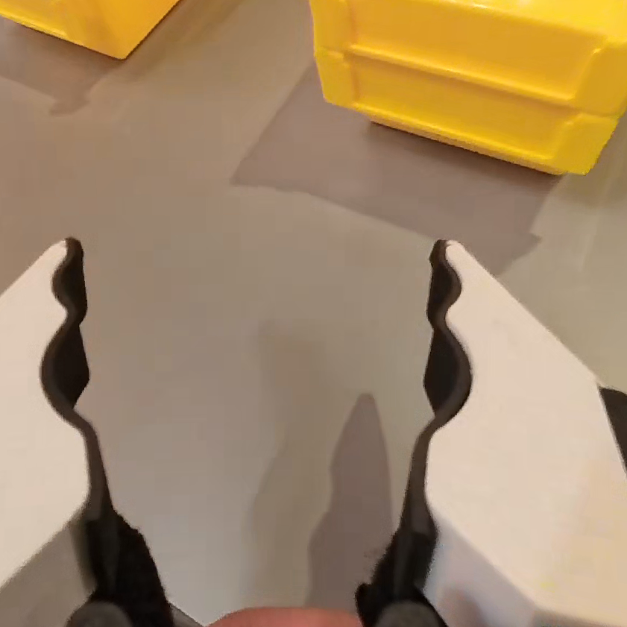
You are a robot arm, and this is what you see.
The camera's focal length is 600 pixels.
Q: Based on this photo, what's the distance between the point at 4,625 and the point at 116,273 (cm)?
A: My estimate is 18.7 cm.
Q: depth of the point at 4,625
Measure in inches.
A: Maybe 2.4 in.
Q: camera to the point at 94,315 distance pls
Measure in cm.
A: Looks like 22.7 cm.
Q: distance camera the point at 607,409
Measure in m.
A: That's 0.089 m.
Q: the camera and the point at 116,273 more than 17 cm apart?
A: yes
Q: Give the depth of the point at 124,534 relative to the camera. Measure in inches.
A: 7.4 in, roughly.
